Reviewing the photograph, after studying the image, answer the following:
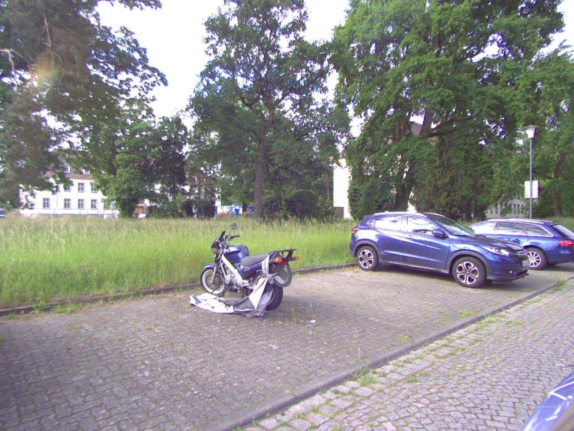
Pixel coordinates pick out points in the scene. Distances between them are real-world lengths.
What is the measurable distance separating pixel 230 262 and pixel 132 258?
2.49 metres

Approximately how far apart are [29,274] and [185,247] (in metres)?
3.32

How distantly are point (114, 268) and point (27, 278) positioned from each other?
1416mm

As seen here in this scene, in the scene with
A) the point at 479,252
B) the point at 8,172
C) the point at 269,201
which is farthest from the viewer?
the point at 269,201

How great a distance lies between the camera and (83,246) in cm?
724

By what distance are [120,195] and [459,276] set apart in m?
44.5

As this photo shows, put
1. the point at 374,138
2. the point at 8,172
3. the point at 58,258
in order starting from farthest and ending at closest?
the point at 374,138, the point at 8,172, the point at 58,258

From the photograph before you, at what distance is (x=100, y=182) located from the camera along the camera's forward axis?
156 feet

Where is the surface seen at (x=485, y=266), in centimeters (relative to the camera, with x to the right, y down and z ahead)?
(418, 103, 818)

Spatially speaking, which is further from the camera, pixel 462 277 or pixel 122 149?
pixel 122 149

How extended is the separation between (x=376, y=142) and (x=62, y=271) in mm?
30799

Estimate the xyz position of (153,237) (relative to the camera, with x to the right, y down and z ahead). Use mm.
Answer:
(-2854, 457, 7783)

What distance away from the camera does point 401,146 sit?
2865 centimetres

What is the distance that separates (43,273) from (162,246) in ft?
7.71

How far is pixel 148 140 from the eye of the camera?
47.5 meters

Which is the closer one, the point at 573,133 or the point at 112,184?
the point at 112,184

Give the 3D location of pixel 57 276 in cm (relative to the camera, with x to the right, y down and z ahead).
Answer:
(-399, 103, 624)

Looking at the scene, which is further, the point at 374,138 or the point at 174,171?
the point at 174,171

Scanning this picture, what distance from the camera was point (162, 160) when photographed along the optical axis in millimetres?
49049

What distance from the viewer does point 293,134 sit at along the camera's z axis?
84.2ft

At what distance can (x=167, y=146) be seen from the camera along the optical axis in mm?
50252

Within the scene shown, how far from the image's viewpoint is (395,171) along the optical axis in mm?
27883

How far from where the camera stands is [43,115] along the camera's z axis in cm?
1872
